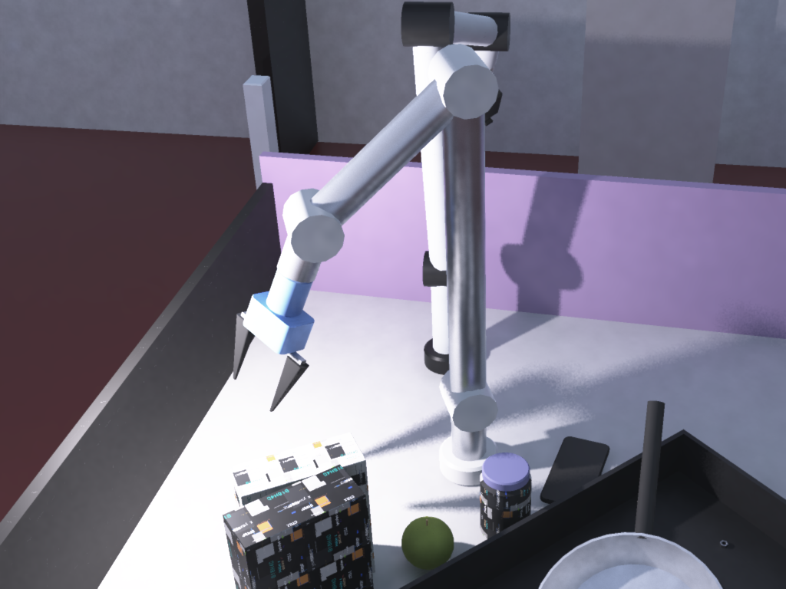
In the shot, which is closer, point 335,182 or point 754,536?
point 335,182

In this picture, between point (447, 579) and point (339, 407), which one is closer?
point (447, 579)

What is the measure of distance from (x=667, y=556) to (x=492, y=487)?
0.250 m

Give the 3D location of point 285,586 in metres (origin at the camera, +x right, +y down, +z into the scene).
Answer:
(-0.129, 0.350, 1.277)

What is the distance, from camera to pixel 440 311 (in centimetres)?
176.1

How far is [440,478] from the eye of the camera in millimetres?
1601

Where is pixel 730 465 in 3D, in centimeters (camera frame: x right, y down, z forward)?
(47.1, 23.9, 148.7)

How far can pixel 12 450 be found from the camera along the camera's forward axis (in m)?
2.763

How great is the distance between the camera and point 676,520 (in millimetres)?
1503

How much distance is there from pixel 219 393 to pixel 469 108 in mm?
766

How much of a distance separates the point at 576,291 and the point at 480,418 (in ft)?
1.554

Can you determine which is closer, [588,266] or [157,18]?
[588,266]

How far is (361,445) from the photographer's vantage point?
5.491ft

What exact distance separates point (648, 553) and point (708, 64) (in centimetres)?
235.4

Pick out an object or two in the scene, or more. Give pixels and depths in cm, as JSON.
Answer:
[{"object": "jar", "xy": [503, 492], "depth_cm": 142.6}]

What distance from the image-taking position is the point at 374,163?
1292mm

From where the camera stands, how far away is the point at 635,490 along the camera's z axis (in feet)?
5.051

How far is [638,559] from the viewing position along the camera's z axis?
4.310ft
